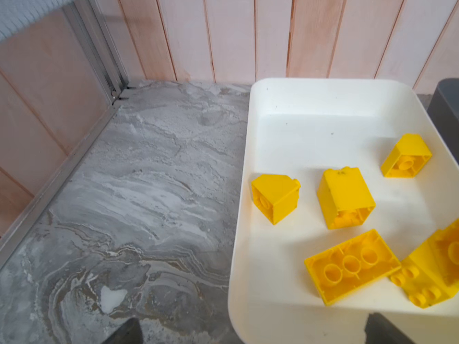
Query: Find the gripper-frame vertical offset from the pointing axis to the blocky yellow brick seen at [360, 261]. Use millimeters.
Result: It's 31 millimeters down.
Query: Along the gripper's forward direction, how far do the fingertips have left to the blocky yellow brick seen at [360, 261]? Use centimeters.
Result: Looks like 7.2 centimeters.
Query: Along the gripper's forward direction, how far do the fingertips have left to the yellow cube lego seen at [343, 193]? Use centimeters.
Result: Looks like 11.1 centimeters.
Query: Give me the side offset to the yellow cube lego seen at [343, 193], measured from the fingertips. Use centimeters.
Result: Probably 7.8 centimeters to the right.
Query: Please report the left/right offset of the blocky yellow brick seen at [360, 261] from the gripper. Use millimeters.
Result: Best guess: 81 millimeters to the right.
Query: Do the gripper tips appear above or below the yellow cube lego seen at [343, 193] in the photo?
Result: In the photo, the gripper tips are below the yellow cube lego seen at [343, 193].
